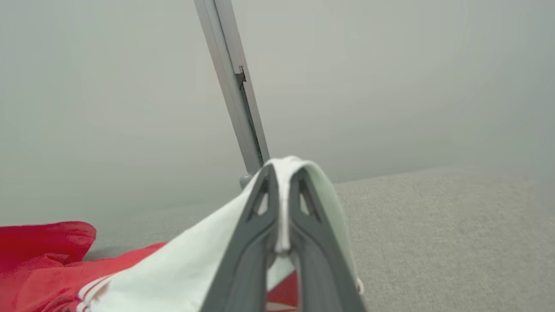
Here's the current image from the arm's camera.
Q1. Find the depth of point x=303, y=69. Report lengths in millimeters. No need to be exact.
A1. approx. 648 mm

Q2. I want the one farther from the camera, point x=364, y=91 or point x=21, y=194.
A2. point x=21, y=194

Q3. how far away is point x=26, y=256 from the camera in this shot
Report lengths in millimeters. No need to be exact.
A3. approx. 346 mm

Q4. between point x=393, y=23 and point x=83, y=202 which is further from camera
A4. point x=83, y=202

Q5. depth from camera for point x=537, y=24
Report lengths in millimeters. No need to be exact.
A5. approx. 563 mm

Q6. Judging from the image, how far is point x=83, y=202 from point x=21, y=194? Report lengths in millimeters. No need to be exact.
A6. approx. 178 mm

